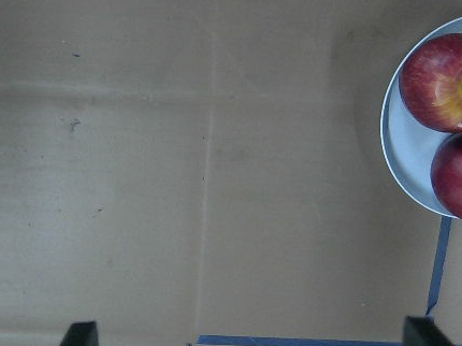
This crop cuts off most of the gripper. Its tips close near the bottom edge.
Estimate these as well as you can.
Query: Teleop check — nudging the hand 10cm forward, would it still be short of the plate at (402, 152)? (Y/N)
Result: Y
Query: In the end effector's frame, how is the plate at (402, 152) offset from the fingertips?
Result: Right: 16cm / up: 3cm / forward: 30cm
